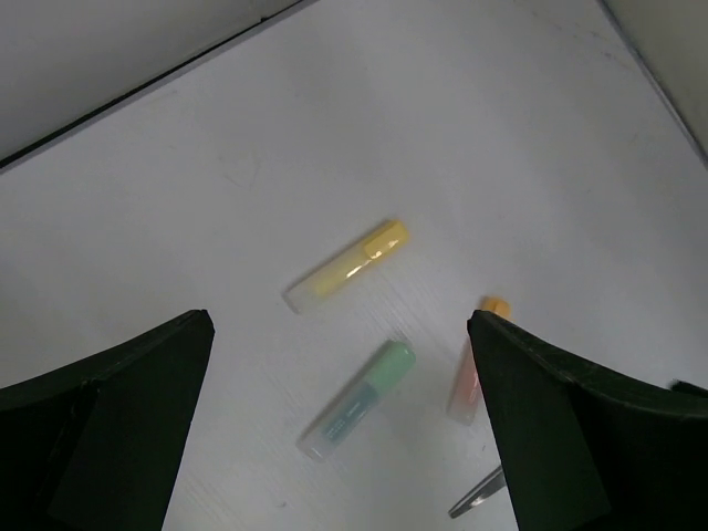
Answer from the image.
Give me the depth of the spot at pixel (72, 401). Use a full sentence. The estimated depth of the spot at pixel (72, 401) from the camera is 3.1 inches.
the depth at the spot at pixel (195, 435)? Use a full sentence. In camera coordinates, the spot at pixel (195, 435) has a depth of 12.9 inches.
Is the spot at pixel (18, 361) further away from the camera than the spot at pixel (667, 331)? No.
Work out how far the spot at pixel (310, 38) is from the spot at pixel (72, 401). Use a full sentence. distance from the spot at pixel (310, 38) to the spot at pixel (72, 401) is roughly 15.1 inches
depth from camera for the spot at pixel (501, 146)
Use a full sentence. The spot at pixel (501, 146) appears at a camera distance of 16.8 inches.
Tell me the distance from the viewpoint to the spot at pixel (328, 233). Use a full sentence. Seen from the camera, the spot at pixel (328, 233) lies at a depth of 14.6 inches.
